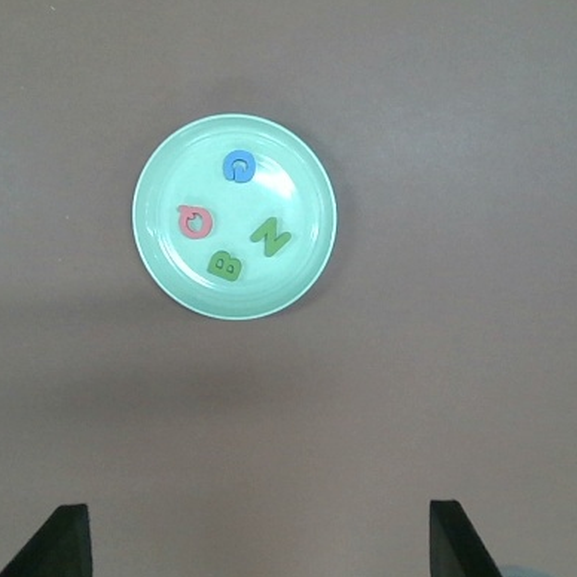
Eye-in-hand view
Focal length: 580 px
The lateral correction needed for the mint green plate near 232,204 is to the left.
To line the gripper up with the mint green plate near 232,204 in its own frame, it must move 109 millimetres up.
